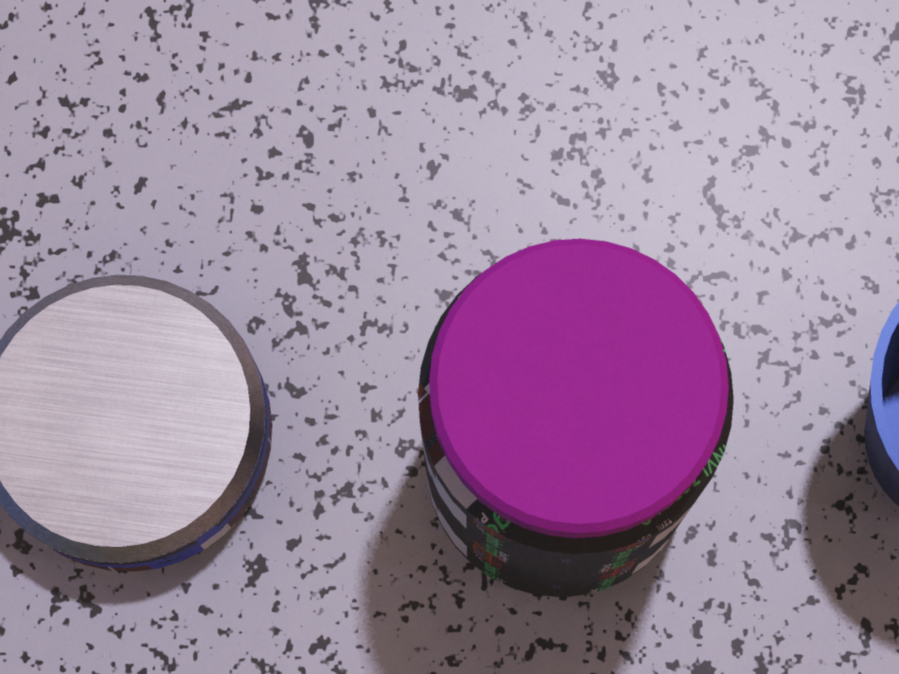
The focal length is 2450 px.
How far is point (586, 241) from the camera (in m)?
0.61
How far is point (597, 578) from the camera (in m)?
0.68
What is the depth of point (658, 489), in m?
0.59
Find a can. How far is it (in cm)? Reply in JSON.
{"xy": [129, 423], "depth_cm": 70.9}
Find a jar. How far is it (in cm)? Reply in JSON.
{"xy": [571, 415], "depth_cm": 59.7}
